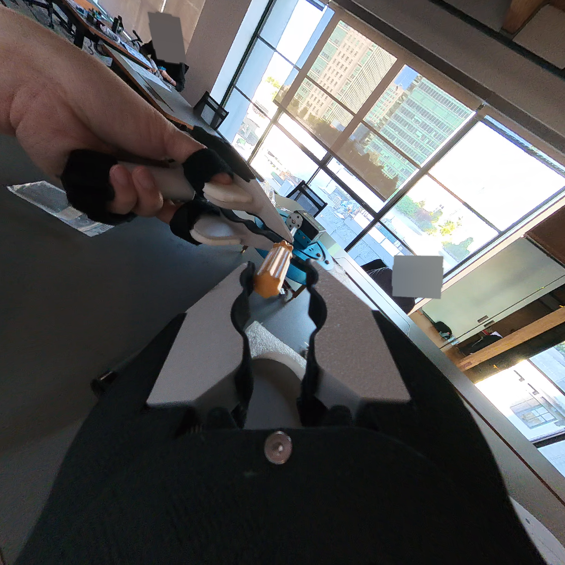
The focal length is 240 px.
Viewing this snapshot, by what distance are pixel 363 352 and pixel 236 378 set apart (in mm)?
41

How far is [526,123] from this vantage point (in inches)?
94.26

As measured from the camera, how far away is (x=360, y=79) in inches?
129.09

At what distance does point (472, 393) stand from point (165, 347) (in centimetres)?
74.2

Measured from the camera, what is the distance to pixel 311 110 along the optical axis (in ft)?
12.04

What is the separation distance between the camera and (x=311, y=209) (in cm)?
275.5

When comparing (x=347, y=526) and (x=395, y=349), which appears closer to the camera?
(x=347, y=526)

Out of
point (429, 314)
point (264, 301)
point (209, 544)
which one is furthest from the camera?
point (429, 314)

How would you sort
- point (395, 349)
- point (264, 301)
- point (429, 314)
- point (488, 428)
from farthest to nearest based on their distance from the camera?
1. point (429, 314)
2. point (488, 428)
3. point (264, 301)
4. point (395, 349)

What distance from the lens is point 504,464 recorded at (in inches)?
15.80

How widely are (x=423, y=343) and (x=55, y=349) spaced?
2.238 feet

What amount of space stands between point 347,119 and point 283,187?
135.6 cm

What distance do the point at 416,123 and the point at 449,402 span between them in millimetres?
3997

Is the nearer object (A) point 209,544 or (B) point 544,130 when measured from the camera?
(A) point 209,544

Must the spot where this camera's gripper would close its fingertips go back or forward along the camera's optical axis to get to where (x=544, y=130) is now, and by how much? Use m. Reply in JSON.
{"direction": "forward", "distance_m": 2.180}

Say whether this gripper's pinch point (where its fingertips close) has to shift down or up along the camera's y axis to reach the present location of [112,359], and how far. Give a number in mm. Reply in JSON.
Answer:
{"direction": "down", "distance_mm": 62}

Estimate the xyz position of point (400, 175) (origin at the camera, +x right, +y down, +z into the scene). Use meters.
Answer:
(1.608, -1.452, 3.218)

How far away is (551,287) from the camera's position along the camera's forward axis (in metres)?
2.75

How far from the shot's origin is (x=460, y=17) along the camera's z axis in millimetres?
2265

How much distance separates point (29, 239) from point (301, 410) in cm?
24.9

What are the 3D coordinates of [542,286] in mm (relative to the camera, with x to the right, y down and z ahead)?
(3080, 44, 2809)

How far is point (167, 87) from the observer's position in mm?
2736

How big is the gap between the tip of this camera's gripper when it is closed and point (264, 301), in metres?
0.15

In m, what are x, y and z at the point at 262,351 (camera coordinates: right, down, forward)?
(-0.018, 0.063, 0.217)

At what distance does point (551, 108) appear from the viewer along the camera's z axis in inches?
88.87

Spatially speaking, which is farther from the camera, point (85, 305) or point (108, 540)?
point (85, 305)

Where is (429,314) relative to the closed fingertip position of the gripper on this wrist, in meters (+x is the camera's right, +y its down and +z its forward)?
(2.444, 0.550, 3.794)
